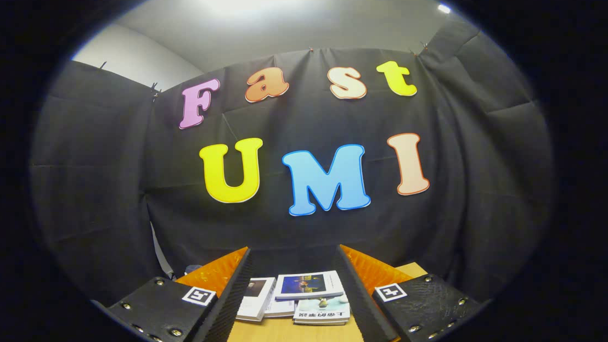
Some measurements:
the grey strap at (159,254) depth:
83 centimeters.
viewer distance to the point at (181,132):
86 centimeters.
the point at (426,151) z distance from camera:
68 centimeters.
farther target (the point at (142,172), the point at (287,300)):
The point at (142,172).
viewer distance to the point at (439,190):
66 centimeters.
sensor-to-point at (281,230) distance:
75 centimeters.
